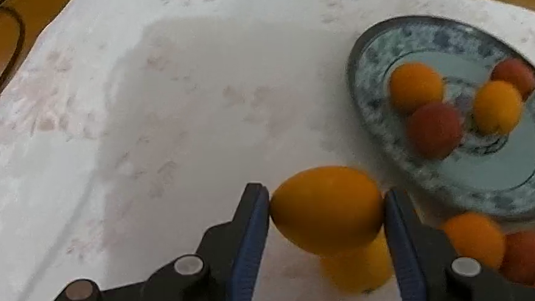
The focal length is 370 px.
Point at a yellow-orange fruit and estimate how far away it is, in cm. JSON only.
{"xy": [326, 209], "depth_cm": 11.2}
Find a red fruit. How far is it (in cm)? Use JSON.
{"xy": [434, 129], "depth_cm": 19.3}
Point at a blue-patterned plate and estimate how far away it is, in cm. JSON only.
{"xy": [519, 176], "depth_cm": 21.0}
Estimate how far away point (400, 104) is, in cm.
21.6
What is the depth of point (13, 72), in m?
0.199
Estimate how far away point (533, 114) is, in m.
0.252
